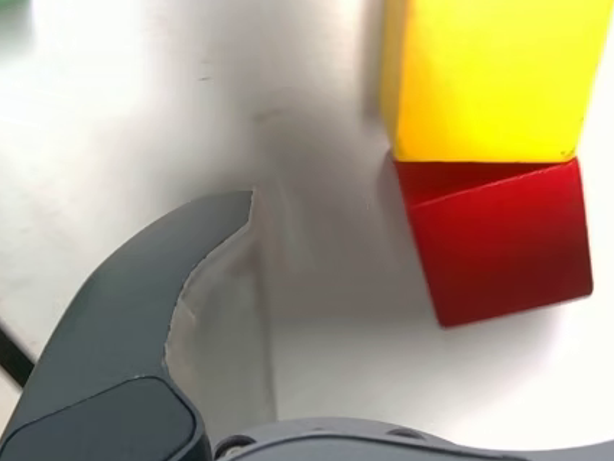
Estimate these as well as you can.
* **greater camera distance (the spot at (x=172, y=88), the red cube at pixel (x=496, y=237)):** the spot at (x=172, y=88)
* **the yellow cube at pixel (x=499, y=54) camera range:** 12 cm
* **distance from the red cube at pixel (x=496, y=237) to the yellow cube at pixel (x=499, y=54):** 4 cm
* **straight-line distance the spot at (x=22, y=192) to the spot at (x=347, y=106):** 11 cm
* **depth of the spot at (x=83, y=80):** 16 cm
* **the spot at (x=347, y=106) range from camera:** 17 cm
